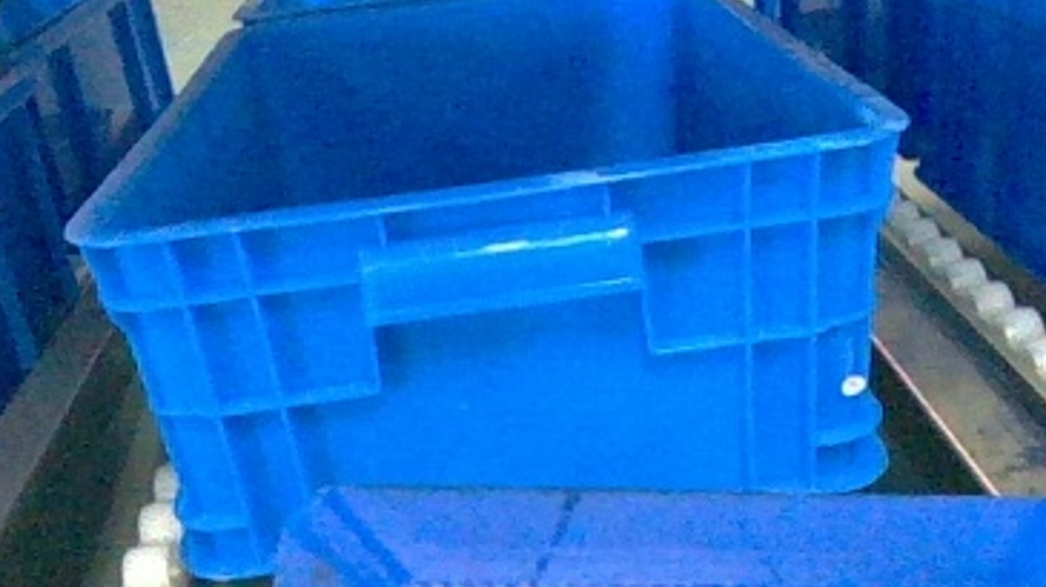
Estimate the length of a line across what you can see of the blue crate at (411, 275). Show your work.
Actual size ≈ 29.4 cm
Edge pixels: (117, 318), (883, 207)
Size in the image = √((883 − 117)² + (318 − 207)²) = 774 px
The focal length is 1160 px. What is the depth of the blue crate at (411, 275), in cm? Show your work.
Distance from the camera = focal length × actual size ÷ size in the image = 1160 × 29.4 ÷ 774 = 44.1 cm
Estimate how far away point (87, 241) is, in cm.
41.8
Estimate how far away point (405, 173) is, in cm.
84.1
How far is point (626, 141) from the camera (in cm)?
83.9
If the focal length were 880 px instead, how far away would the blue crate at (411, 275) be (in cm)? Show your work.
Distance from the camera = focal length × actual size ÷ size in the image = 880 × 29.4 ÷ 774 = 33.4 cm
